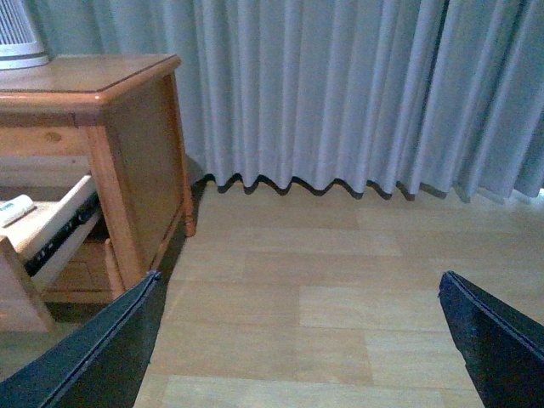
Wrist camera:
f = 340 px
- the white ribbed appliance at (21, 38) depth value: 24.9 in
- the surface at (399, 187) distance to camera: 50.2 in
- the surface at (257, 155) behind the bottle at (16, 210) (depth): 25.7 in
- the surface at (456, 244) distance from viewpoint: 38.9 in
